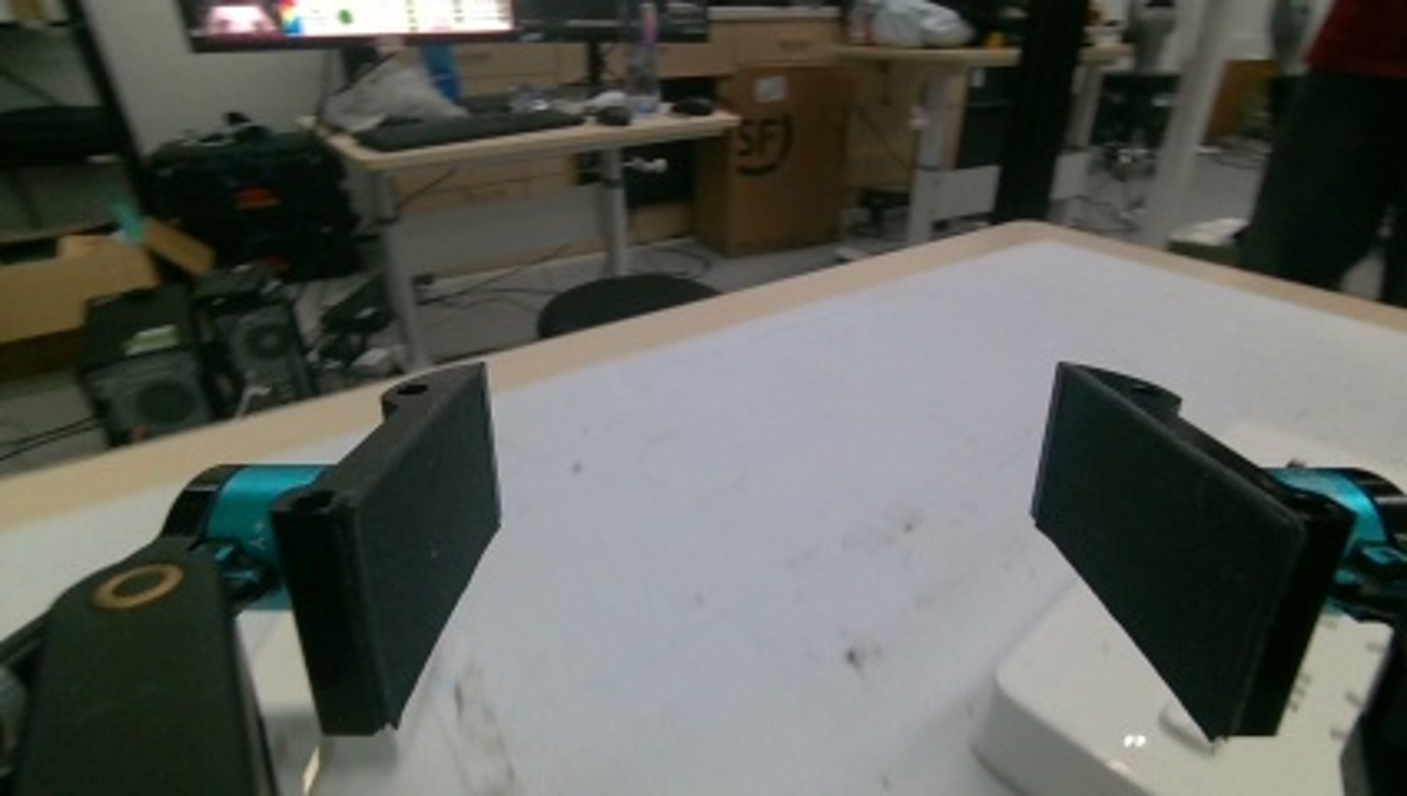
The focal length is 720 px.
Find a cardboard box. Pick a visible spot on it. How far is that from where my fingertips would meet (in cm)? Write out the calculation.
Where the fingertips would meet: at (768, 411), depth ≈ 11.2 cm
Cardboard box: at (768, 174), depth ≈ 268.8 cm
Ahead = object depth − fingertip depth = 268.8 − 11.2 = 257.6 cm
Right of the fingertips ≈ 22.9 cm
Down from the fingertips ≈ -84.0 cm
Straight-line distance = √(ahead² + right² + down²) = √(257.6² + 22.9² + (-84.0)²) = 271.9 cm
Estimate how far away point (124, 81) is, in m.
2.241
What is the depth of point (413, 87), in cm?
146.4
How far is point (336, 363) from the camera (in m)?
1.863
